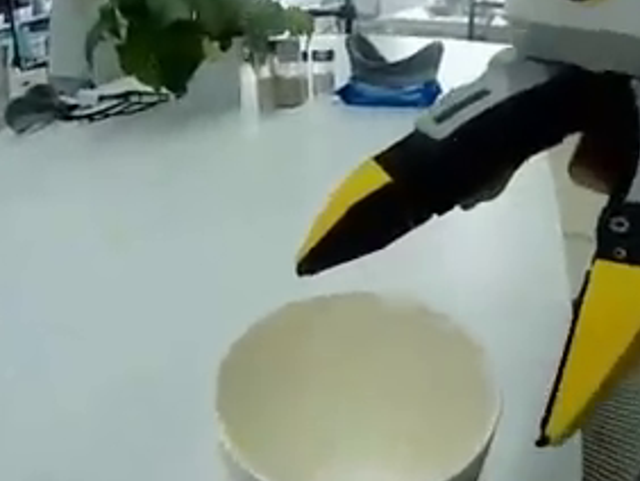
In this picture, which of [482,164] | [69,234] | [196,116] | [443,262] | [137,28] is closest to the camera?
[482,164]

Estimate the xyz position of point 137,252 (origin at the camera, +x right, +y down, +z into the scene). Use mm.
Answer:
(-165, 9, 412)

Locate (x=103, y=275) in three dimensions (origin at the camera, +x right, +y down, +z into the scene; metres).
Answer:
(-0.186, 0.027, 0.382)

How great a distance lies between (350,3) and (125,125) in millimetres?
1660

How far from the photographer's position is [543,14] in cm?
15.5

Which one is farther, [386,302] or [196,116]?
[196,116]

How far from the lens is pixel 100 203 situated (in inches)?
20.47

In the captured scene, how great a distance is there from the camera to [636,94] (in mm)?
139

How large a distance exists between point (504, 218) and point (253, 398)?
363 millimetres

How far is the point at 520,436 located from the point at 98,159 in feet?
2.190

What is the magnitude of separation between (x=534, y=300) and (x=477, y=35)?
324.9 cm

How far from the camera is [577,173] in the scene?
7.92 inches

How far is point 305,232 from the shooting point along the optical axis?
42.3 centimetres

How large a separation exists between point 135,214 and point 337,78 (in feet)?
1.815

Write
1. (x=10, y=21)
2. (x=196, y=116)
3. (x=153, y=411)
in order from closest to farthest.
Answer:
(x=153, y=411) < (x=196, y=116) < (x=10, y=21)

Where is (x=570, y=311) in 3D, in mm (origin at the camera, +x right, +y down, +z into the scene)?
(178, 48, 306)

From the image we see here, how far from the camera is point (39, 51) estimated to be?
416.6 centimetres

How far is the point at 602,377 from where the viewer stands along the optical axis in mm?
99

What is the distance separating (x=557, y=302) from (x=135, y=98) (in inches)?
39.38

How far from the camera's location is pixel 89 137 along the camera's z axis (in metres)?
0.794

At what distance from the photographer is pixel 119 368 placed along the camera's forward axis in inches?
11.16

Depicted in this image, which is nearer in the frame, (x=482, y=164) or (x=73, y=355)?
(x=482, y=164)

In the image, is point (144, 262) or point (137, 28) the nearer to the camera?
point (144, 262)
